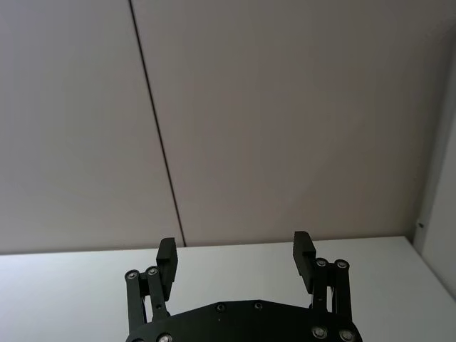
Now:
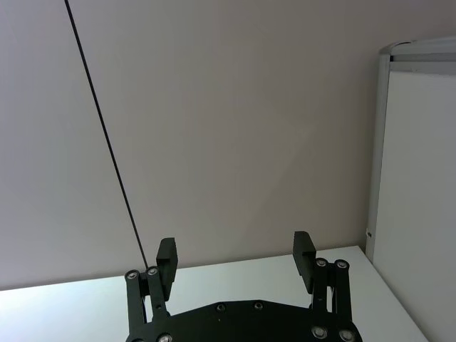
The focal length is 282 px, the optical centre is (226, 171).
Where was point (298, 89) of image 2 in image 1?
[357, 62]
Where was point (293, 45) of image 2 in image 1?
[357, 12]
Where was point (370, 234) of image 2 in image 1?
[421, 225]
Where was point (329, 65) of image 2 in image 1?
[396, 36]
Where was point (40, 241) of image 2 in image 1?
[79, 209]
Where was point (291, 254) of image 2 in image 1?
[329, 239]
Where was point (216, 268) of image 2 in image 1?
[251, 248]
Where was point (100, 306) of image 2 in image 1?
hidden
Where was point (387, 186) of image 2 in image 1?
[450, 173]
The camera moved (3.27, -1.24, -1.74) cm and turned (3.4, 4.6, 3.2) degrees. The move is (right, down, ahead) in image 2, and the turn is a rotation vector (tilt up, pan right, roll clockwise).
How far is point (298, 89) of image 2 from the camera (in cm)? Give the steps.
In image 1: (357, 62)
Lens distortion: small
With the camera's turn undone = (357, 62) rotated by (-3.4, -4.6, -3.2) degrees = (323, 78)
Shift in x = 323 − 298 = 25 px
Pixels from centre = 323 − 226 = 97 px
Depth = (focal length × move right − pixels from centre × move ahead) ÷ shift = (282 × 3.27 − 97 × (-1.74)) ÷ 25 = (922.14 − (-168.78)) ÷ 25 = 1090.92 ÷ 25 = 43.6 cm
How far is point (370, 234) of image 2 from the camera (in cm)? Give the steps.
In image 1: (421, 225)
Lens distortion: small
With the camera's turn undone = (421, 225) rotated by (-3.4, -4.6, -3.2) degrees = (394, 229)
Shift in x = 394 − 370 = 24 px
Pixels from centre = 394 − 226 = 168 px
Depth = (focal length × move right − pixels from centre × move ahead) ÷ shift = (282 × 3.27 − 168 × (-1.74)) ÷ 24 = (922.14 − (-292.32)) ÷ 24 = 1214.46 ÷ 24 = 50.6 cm
